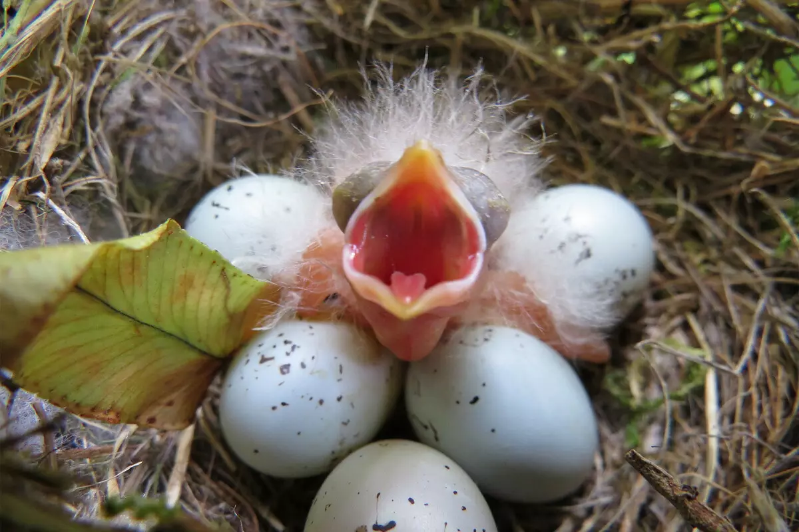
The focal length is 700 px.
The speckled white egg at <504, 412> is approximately 1.5 cm in width.
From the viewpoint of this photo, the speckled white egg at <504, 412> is 5.3 cm away.
